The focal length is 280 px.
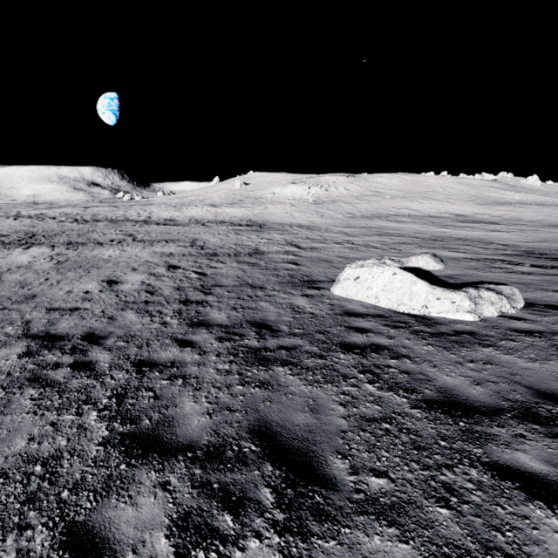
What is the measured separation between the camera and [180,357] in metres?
5.61

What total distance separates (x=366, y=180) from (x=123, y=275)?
61170 millimetres

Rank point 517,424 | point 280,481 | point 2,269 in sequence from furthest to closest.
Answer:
point 2,269 > point 517,424 > point 280,481

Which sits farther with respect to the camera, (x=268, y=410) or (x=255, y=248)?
(x=255, y=248)

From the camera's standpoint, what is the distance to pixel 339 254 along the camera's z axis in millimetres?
17391

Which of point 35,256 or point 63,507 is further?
point 35,256

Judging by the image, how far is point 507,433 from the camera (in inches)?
134

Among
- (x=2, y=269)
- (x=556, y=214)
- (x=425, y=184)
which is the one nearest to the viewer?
(x=2, y=269)

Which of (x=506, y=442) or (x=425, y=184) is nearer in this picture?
(x=506, y=442)

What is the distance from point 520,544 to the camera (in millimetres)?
2252

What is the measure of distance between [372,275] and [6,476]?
8.81 meters

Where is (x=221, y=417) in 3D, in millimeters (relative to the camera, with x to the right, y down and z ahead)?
(-788, 1906, 3848)

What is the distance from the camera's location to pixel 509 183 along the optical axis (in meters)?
69.6

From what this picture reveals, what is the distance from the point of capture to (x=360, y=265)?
14086 millimetres

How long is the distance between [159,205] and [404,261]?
58444 mm

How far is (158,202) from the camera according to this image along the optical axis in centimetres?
7012

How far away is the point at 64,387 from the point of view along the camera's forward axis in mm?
4691

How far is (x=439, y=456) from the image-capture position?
122 inches

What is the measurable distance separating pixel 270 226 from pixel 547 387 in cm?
2910

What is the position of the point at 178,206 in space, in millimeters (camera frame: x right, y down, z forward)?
(-20179, -14588, 55906)

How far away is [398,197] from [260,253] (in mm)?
42463

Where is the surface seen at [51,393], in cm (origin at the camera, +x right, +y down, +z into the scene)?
(-370, 186, 453)

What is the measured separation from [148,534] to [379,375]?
12.3ft
